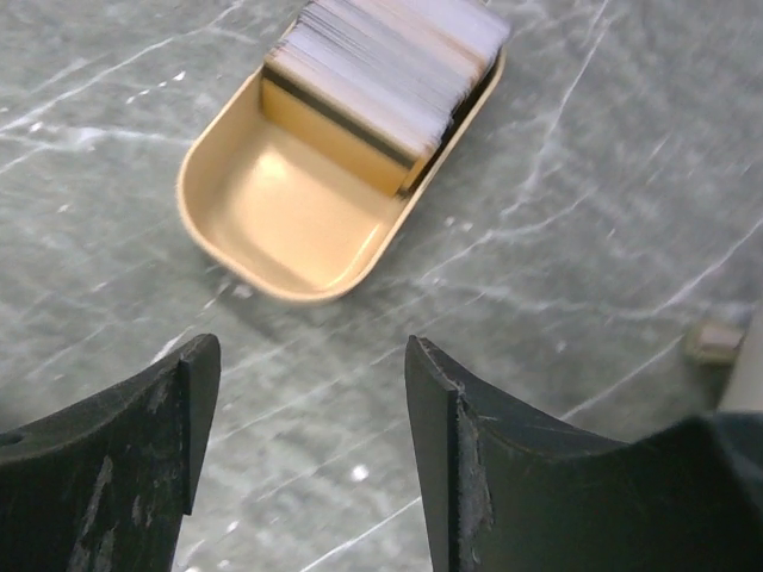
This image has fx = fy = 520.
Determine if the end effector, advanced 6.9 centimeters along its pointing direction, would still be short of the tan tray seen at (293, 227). Yes
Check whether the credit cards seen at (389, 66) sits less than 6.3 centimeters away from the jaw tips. No
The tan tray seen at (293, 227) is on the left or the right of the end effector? Left, that's it.
